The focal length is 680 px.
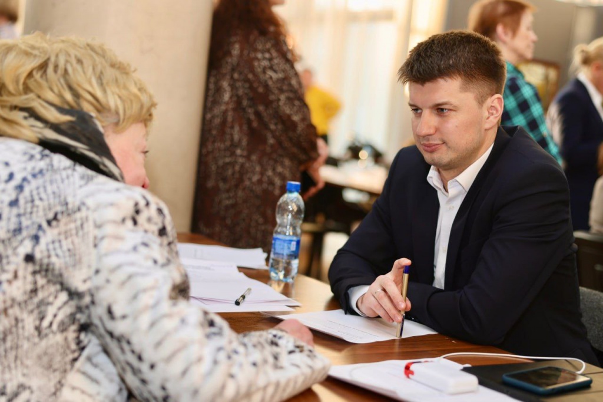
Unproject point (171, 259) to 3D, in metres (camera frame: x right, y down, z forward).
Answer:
(-0.19, 0.09, 1.00)

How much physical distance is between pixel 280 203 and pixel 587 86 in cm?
252

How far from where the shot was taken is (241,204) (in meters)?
2.94

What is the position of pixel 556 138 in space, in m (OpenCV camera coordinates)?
(1.61, -0.40, 4.27)

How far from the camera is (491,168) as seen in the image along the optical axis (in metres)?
1.81

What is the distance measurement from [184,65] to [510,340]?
5.89 feet

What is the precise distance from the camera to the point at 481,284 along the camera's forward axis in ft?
5.33

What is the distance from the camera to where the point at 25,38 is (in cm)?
115

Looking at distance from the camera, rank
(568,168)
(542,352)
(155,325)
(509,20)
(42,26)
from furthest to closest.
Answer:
(568,168)
(509,20)
(42,26)
(542,352)
(155,325)

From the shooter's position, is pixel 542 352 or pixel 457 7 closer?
pixel 542 352

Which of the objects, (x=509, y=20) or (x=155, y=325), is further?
(x=509, y=20)

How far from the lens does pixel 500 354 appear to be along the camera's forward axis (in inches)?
57.7

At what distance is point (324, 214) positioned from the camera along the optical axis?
5840mm

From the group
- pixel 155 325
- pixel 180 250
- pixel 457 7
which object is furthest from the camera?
pixel 457 7

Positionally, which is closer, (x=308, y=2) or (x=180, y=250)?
(x=180, y=250)

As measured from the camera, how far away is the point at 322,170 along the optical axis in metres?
5.82

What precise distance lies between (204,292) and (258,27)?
1.52 metres

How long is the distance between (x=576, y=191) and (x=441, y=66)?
2.83 meters

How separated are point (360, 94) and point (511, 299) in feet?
26.1

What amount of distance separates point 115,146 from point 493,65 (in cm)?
114

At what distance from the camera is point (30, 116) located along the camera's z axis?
1043mm

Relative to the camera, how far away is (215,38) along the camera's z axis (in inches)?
119

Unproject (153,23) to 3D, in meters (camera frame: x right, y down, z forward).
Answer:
(-0.60, -0.72, 2.76)
